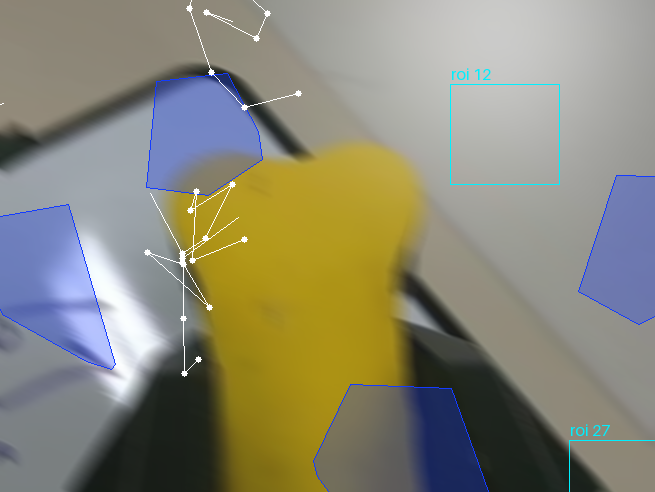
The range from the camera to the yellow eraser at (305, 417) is 8.0 cm.
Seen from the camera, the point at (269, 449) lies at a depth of 7.8 cm.
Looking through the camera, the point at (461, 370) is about 8.0 cm away.
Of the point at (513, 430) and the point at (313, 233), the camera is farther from the point at (313, 233).
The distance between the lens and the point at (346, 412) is 8.1 cm.
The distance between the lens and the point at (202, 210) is 9.4 cm.
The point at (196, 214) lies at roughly 9.3 cm from the camera.
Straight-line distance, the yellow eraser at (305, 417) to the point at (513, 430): 2.3 cm.
